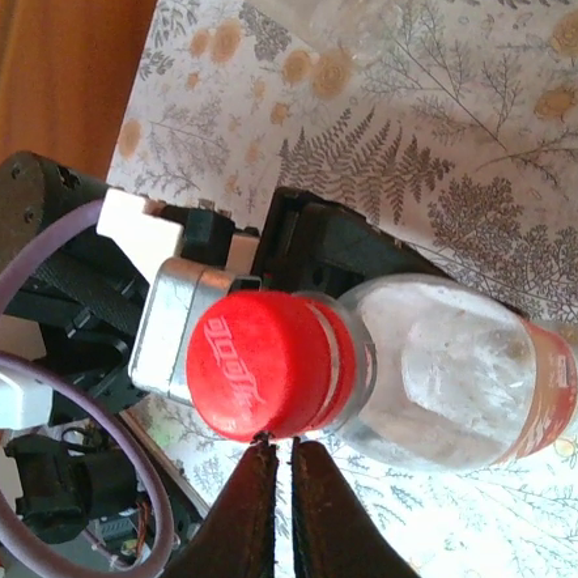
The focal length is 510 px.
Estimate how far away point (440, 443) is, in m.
0.144
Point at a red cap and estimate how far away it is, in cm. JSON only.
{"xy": [268, 353], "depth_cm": 9.2}
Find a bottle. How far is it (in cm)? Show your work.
Position in the image: (429, 377)
Opposite edges: (385, 462), (417, 275)
Size in pixels = sqrt((417 - 385)^2 + (462 - 275)^2) = 190 px
True size ≈ 5.7 cm
Depth = focal length * true size / size in pixels = 510 * 5.7 / 190 = 15.3 cm
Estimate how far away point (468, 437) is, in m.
0.142
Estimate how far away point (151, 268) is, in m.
0.163
